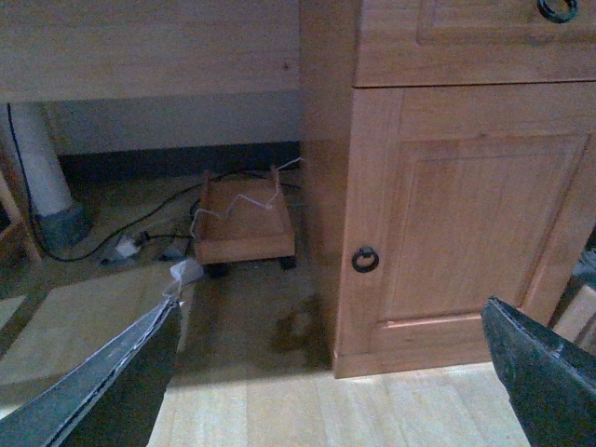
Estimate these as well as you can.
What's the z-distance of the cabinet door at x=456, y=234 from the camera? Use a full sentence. The range from the camera to the cabinet door at x=456, y=234 is 539 millimetres.
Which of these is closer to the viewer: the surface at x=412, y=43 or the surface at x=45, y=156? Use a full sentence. Between the surface at x=412, y=43 and the surface at x=45, y=156, the one more in the foreground is the surface at x=412, y=43.
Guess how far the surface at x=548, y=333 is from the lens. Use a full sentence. Relative to the camera, the surface at x=548, y=333 sits at a depth of 82 millimetres.
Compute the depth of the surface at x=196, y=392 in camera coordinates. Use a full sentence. From the viewpoint of this photo, the surface at x=196, y=392 is 693 millimetres away.
